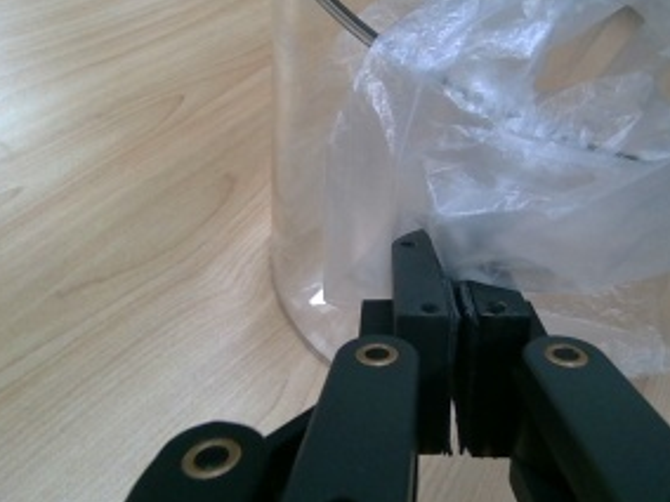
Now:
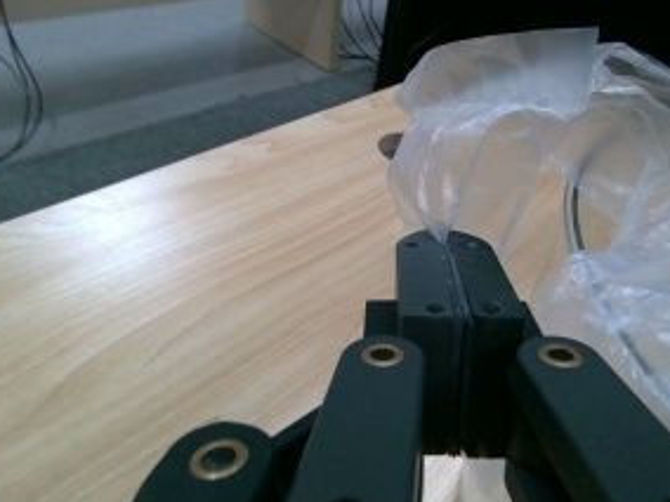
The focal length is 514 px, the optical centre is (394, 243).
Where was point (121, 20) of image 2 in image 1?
out of view
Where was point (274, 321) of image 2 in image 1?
[82, 106]
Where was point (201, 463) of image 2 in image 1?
on the gripper
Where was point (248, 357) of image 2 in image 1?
[54, 137]
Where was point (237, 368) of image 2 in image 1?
[41, 147]
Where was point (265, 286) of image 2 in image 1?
[70, 75]
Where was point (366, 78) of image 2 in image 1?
out of view
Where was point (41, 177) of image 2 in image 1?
out of view
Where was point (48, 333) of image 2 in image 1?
out of view
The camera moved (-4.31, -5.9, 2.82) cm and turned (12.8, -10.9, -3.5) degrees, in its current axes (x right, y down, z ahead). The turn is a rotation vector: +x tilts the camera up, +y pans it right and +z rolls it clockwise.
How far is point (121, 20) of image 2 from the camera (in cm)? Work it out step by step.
Same point in image 1: out of view, so can't triangulate
Estimated depth ~ 200.3 cm
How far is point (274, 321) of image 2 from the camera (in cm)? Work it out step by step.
Same point in image 1: (82, 106)
Lens distortion: small
With the camera's turn undone = (82, 106) rotated by (-12.8, 10.9, 3.5) degrees = (216, 217)
Parallax in y = 217 - 321 = -104 px
Pixels from centre = 217 - 243 = -26 px
Depth = (focal length * move down - pixels from centre * move ahead) / parallax = (514 * (-5.9) - (-26) * 2.82) / (-104) = (-3032.6 - (-73.32)) / (-104) = -2959.28 / (-104) = 28.5 cm
